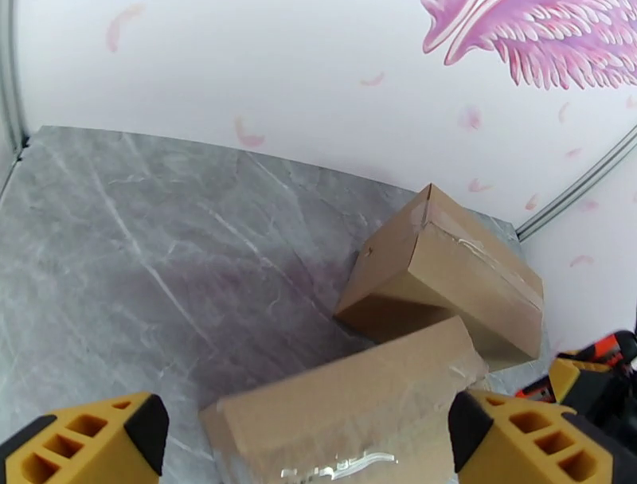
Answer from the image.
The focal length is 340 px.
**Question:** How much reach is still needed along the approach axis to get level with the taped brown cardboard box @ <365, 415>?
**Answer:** 7 cm.

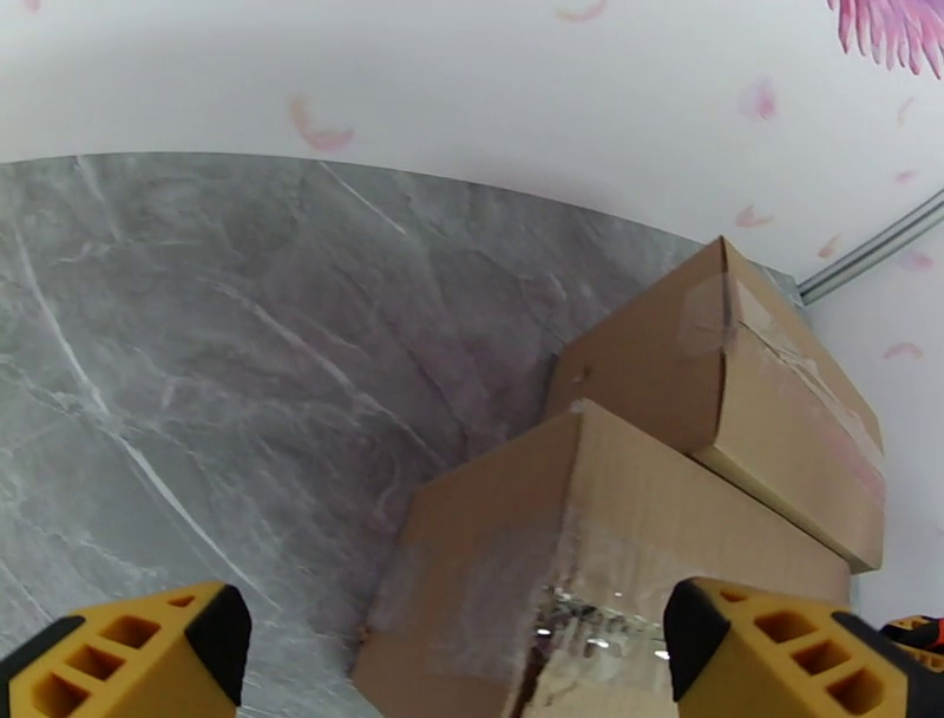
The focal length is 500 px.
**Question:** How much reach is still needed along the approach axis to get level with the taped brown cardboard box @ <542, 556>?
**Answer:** 4 cm.

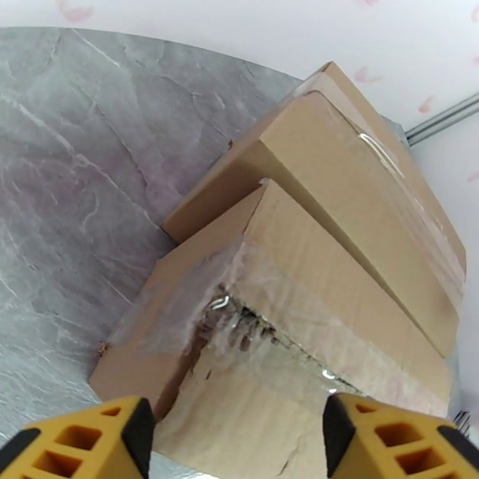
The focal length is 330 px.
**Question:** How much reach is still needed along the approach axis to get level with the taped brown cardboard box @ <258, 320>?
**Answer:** 4 cm.

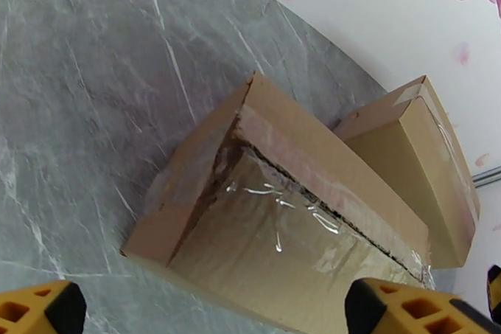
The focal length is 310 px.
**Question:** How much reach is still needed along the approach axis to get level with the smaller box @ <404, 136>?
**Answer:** 19 cm.

